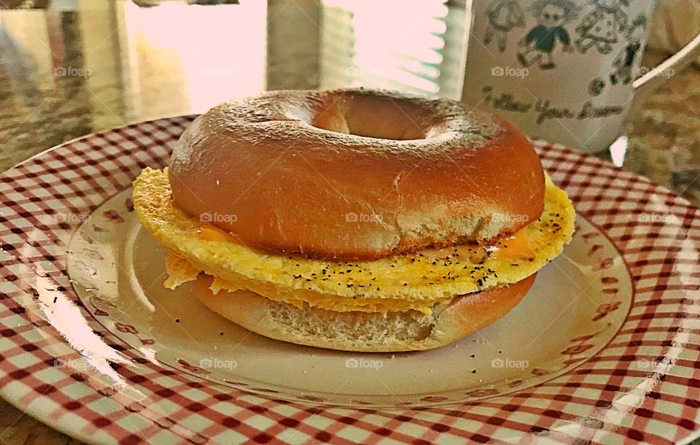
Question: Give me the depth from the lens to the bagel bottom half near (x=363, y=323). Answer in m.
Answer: 0.278

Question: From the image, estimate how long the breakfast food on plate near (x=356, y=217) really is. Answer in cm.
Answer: 11.9

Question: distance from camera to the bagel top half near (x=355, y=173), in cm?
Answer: 27.1

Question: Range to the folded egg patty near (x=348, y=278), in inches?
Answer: 10.5

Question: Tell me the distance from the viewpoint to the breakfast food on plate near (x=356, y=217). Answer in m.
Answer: 0.268

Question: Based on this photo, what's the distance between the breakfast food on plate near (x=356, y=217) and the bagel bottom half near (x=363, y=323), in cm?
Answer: 3.1

